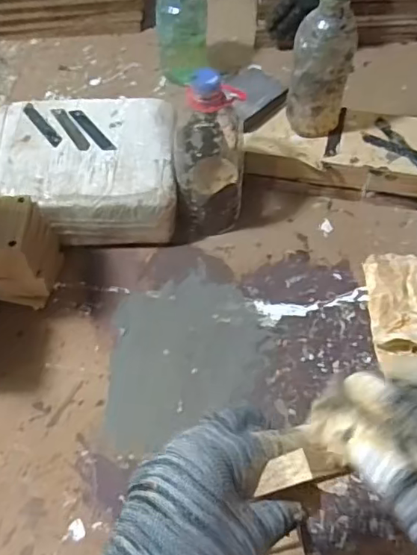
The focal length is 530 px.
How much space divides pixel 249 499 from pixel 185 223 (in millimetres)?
474

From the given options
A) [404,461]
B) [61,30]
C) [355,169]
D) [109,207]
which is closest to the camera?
[404,461]

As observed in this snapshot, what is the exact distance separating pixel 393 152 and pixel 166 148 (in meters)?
0.305

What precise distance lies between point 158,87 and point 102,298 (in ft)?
1.358

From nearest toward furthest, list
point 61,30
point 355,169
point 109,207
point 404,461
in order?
point 404,461, point 109,207, point 355,169, point 61,30

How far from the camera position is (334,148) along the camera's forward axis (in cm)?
73.1

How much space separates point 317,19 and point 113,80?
0.412m

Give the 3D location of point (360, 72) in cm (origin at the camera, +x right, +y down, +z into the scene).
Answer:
(25.5, -34.6, 89.4)

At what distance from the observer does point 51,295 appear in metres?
0.678

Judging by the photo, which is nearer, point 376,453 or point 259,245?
point 376,453

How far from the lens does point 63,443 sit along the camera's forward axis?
22.87 inches

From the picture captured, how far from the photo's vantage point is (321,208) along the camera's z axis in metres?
0.771

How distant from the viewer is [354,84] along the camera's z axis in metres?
0.874

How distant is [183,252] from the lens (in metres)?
0.728

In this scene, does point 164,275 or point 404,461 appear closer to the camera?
point 404,461

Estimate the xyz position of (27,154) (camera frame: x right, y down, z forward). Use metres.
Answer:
(-0.242, -0.164, 0.683)

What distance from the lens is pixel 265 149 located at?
72.0cm

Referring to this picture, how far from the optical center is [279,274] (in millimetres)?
712

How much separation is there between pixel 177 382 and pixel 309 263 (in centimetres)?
24.1

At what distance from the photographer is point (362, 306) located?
0.687m

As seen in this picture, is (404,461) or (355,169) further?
(355,169)

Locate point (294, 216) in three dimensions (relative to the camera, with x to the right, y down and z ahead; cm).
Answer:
(12.2, -8.8, 76.8)

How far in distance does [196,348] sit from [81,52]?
61.4cm
